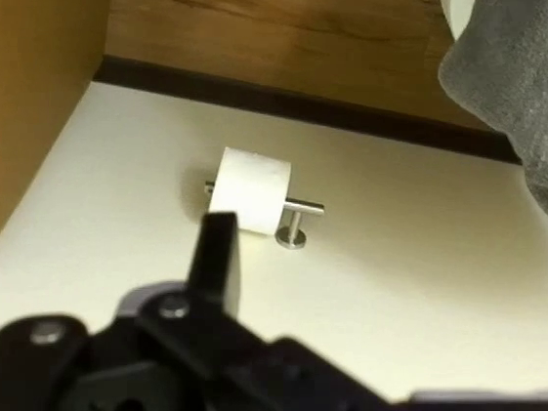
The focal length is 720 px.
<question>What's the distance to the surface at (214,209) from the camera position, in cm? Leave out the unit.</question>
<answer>104.5</answer>
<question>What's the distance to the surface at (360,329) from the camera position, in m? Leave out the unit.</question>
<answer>1.027</answer>
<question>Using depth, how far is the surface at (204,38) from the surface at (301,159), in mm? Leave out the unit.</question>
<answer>367</answer>
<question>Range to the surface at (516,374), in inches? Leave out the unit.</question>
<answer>40.5</answer>
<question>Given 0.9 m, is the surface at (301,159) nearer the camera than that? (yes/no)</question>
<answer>no</answer>
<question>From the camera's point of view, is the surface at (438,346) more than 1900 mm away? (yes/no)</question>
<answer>no</answer>
